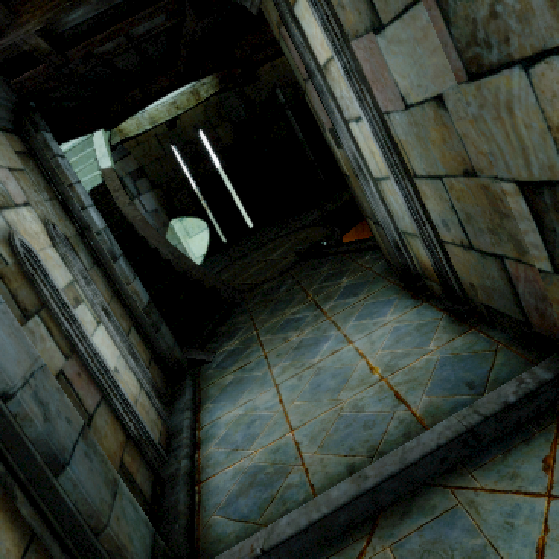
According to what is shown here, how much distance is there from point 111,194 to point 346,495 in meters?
8.20

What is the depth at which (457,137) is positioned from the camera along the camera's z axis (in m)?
3.21

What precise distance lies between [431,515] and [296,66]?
4.71m

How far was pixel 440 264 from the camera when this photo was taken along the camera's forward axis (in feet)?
15.6

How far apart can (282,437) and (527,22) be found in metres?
3.61

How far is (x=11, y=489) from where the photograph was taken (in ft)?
8.25

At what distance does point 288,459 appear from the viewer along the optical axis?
4145mm

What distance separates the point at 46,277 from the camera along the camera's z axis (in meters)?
4.17

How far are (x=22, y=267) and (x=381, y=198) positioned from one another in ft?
11.6

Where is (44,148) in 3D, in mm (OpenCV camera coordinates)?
(-2852, -1604, 5665)

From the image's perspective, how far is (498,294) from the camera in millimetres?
3953

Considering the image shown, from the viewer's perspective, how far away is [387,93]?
3.79 metres

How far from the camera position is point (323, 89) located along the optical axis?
5124mm

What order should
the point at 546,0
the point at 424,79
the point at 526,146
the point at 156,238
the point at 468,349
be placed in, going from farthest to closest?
the point at 156,238 → the point at 468,349 → the point at 424,79 → the point at 526,146 → the point at 546,0

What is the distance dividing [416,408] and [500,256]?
4.36 feet

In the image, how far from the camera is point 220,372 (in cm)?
646

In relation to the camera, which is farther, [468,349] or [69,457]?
[468,349]

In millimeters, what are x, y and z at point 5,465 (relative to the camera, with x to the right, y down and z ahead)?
(-1437, 954, 2574)

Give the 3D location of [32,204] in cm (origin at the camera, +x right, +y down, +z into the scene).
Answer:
(-250, -77, 477)

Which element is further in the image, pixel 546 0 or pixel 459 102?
pixel 459 102

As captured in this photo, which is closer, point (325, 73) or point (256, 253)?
point (325, 73)

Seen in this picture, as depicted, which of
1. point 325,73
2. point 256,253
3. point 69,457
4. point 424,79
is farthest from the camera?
point 256,253

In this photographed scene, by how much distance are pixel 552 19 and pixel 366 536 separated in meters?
2.93
